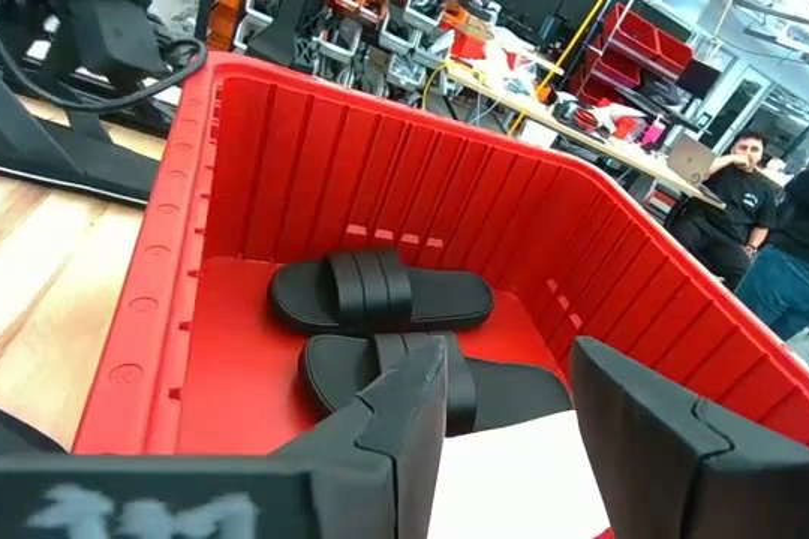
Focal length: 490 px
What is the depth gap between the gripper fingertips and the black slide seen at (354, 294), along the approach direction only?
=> I'd say 348 millimetres.
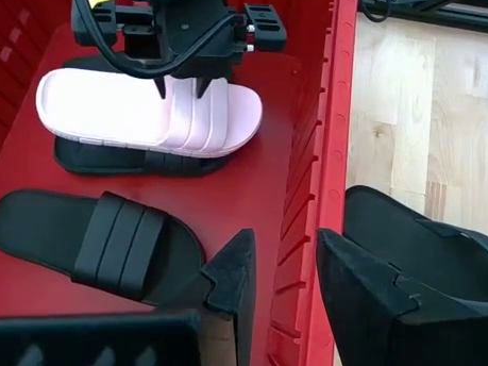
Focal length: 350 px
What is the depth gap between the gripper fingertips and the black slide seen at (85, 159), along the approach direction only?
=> I'd say 320 millimetres.
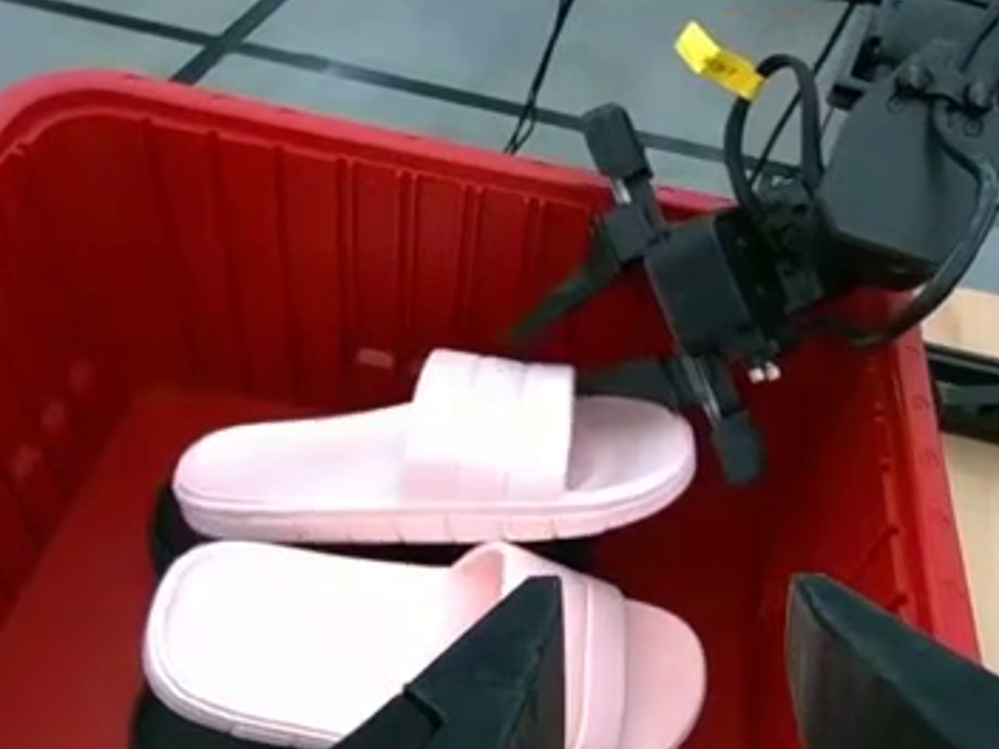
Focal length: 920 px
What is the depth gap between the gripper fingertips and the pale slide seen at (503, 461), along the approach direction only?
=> I'd say 281 millimetres.
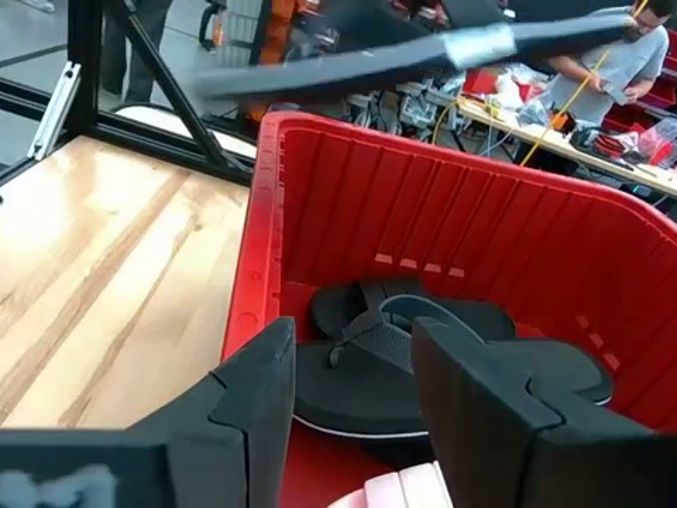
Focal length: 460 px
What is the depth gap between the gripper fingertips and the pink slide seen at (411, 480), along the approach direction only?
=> I'd say 130 millimetres.
